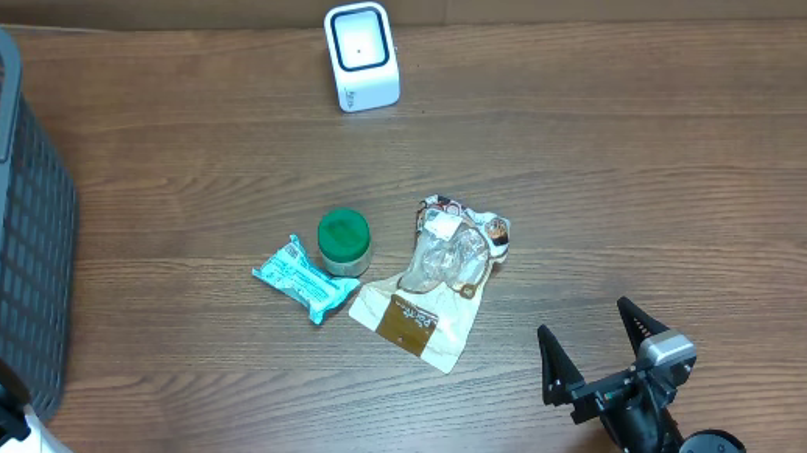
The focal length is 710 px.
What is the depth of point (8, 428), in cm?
54.0
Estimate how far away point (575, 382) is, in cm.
67.6
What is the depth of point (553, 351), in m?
0.705
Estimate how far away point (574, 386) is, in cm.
67.4
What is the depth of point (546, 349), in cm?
72.9
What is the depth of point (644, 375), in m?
0.737
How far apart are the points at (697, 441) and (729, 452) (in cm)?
2.7
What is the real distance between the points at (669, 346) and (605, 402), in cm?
9.4
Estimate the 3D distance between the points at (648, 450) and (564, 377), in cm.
10.2
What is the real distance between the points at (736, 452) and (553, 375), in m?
0.187
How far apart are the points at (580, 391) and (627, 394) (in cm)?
4.6
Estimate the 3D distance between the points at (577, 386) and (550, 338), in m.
0.061
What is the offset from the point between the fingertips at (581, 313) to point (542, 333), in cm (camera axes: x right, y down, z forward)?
-4.5, 2.0, -1.7
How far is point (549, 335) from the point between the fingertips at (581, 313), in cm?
5.3
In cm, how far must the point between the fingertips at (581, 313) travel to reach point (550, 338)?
5.5
